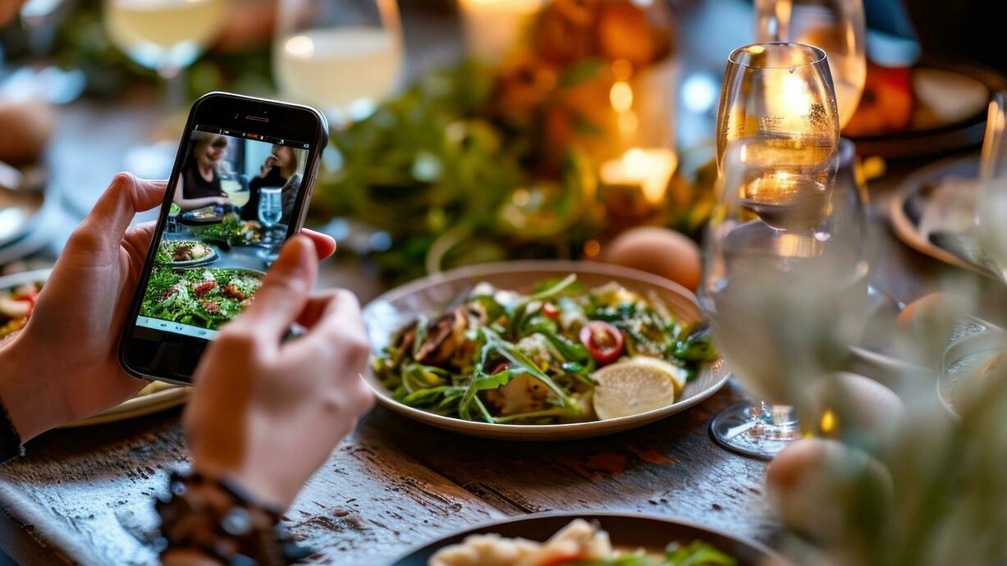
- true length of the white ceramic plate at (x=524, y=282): 0.24 m.
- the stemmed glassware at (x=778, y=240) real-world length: 0.23 m.
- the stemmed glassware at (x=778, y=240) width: 0.09 m.
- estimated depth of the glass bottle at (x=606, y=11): 1.42 m.
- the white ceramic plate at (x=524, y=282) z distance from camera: 1.26 m.
